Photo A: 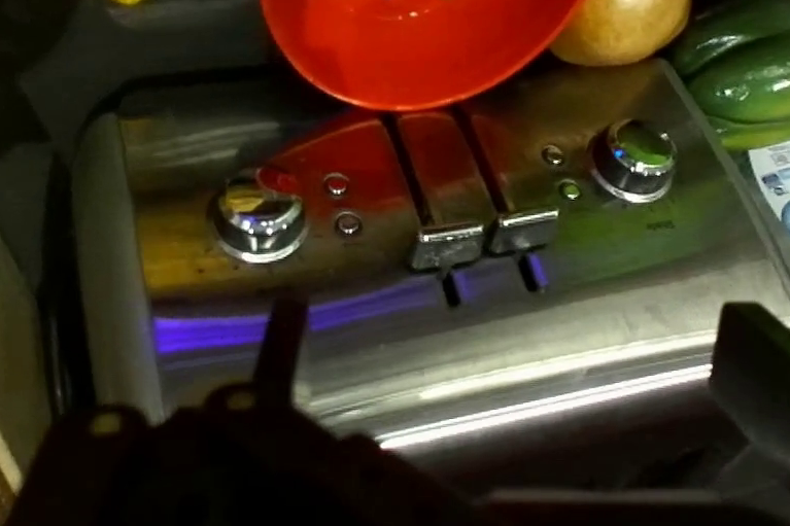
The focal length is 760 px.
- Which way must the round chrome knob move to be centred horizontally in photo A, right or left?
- Left.
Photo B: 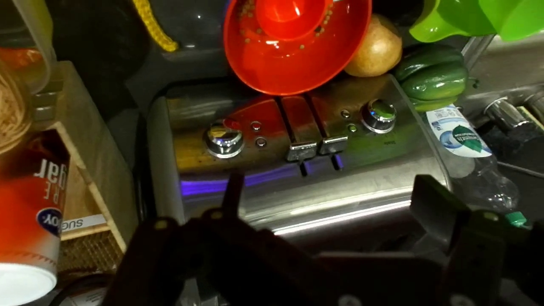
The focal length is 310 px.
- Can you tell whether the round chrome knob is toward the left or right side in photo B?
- Right.
